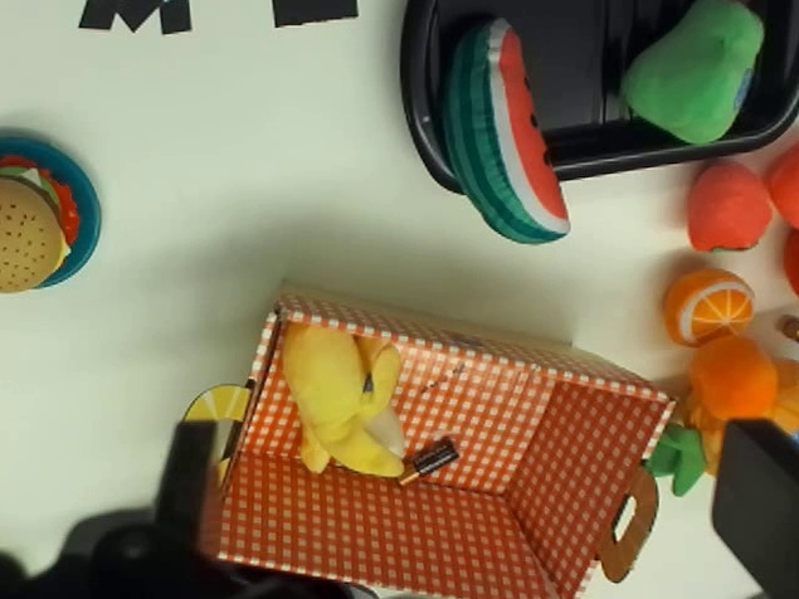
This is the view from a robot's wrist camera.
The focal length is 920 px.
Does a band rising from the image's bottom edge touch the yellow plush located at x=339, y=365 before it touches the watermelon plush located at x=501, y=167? yes
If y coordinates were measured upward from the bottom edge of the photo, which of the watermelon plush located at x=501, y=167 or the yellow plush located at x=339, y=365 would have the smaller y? the yellow plush
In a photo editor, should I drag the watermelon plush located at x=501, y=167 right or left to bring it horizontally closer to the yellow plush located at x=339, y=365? left
